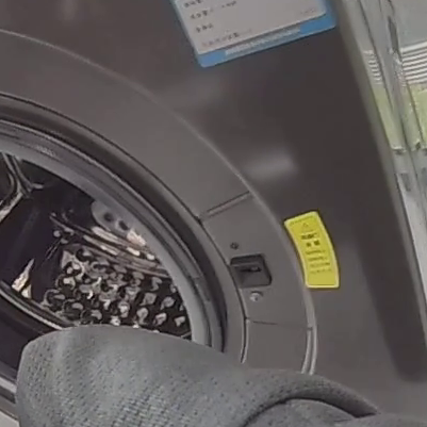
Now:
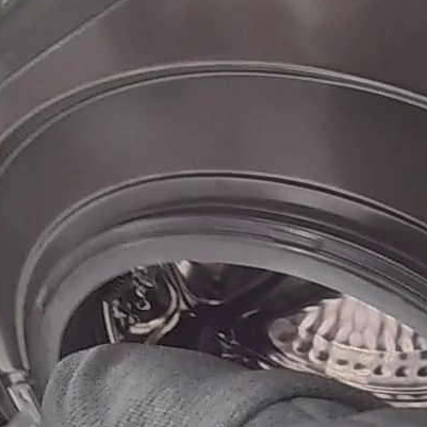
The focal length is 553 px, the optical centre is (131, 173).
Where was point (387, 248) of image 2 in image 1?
[69, 140]
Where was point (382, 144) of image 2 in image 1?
[47, 74]
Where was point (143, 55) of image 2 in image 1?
out of view
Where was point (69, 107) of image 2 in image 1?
out of view
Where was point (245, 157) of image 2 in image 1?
out of view
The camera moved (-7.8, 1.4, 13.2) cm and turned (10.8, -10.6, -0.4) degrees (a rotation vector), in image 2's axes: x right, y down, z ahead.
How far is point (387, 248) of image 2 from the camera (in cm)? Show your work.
In image 1: (69, 140)
Lens distortion: too large to triangulate
Depth by eye ≈ 20.4 cm
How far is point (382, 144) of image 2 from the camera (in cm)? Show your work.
In image 1: (47, 74)
Lens distortion: too large to triangulate
Depth by eye ≈ 18.5 cm
